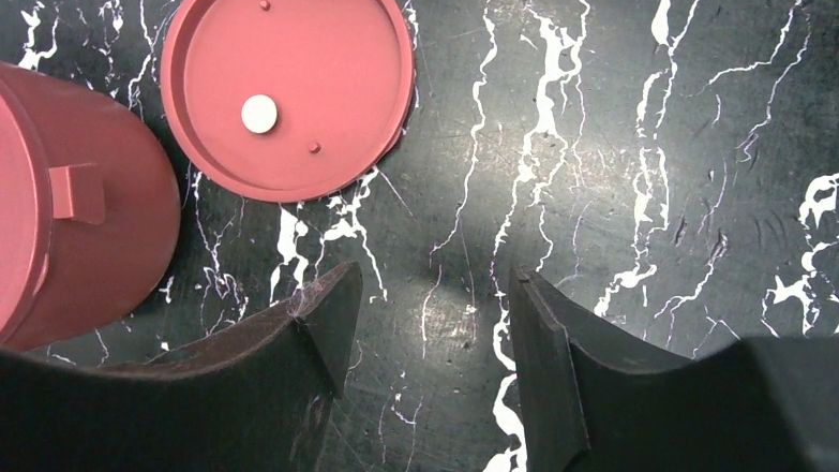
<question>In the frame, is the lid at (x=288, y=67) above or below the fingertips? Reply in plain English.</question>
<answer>In the frame, the lid at (x=288, y=67) is above the fingertips.</answer>
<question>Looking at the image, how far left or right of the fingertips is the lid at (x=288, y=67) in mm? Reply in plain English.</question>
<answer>The left-right offset of the lid at (x=288, y=67) with respect to the end effector is 86 mm left.</answer>
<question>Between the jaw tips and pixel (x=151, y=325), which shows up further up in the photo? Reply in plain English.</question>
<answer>In the photo, the jaw tips appear further up.</answer>
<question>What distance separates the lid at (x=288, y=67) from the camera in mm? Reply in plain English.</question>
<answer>The distance between the lens and the lid at (x=288, y=67) is 266 mm.</answer>
